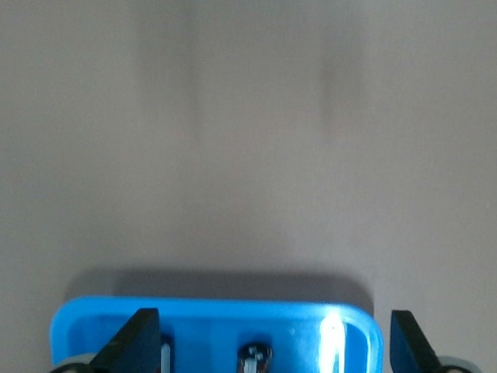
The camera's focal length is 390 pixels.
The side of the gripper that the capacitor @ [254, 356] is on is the left.
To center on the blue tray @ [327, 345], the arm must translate right.
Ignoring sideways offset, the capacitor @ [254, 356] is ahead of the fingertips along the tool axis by 14.5 cm.
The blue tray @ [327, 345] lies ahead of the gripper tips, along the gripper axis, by 16.6 cm.
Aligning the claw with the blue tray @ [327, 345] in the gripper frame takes 3.4 cm to the right and 9.3 cm down.
